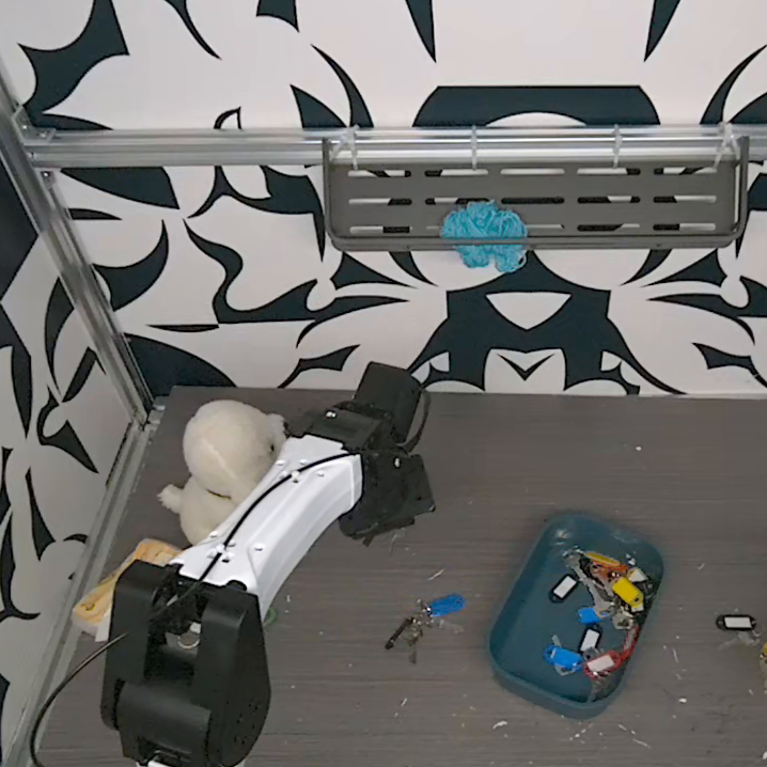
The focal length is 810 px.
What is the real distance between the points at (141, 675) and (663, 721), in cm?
59.7
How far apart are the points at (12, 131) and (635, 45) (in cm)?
69.8
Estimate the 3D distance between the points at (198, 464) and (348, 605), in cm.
24.9
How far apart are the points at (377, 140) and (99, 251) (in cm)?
40.2
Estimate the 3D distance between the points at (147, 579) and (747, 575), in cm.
74.2
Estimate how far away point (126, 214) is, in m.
1.02
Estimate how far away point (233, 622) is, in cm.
49.8
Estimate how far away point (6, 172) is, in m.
0.94
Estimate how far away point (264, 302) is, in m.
1.13
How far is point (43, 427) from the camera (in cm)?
101.5
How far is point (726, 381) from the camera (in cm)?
124.8
